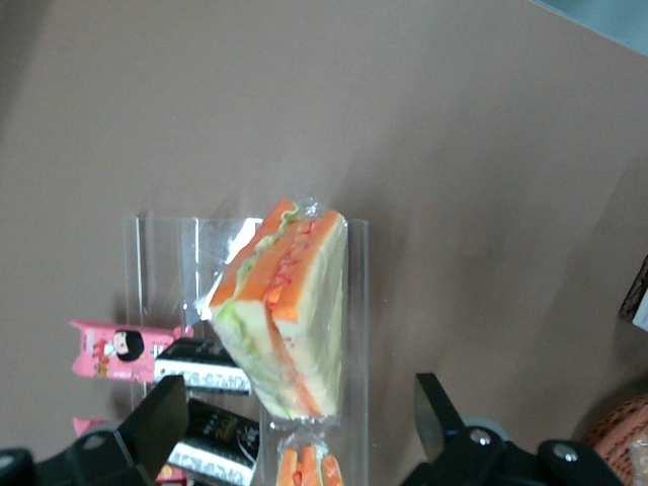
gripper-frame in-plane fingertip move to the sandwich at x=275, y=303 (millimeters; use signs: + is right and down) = -13, -25
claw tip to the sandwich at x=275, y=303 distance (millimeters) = 34
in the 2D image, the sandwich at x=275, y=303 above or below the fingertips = above
